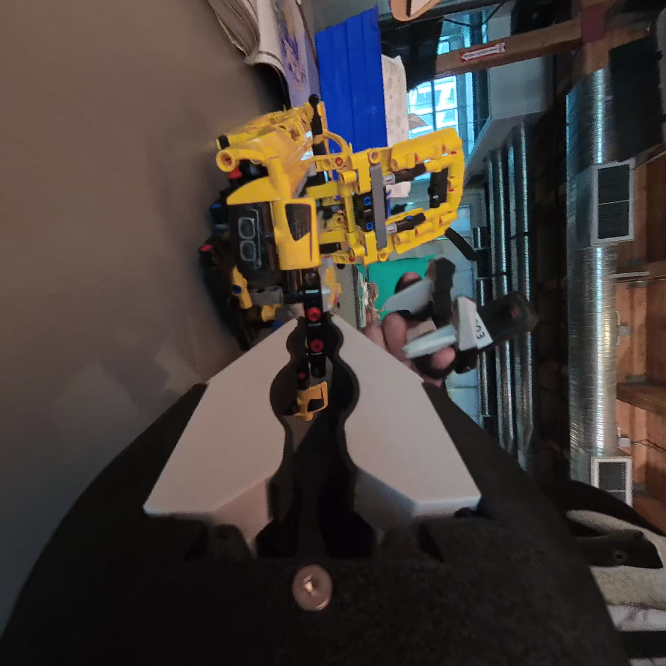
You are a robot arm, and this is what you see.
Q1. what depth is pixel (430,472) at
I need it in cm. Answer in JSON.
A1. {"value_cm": 7.0}

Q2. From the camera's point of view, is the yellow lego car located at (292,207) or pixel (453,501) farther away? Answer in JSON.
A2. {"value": "yellow lego car located at (292,207)"}

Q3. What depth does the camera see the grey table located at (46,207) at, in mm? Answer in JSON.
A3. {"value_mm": 91}

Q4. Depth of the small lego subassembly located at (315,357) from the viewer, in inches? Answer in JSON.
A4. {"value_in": 5.4}

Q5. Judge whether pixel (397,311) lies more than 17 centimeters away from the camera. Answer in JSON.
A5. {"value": true}

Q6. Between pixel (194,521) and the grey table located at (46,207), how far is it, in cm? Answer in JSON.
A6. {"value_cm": 9.1}

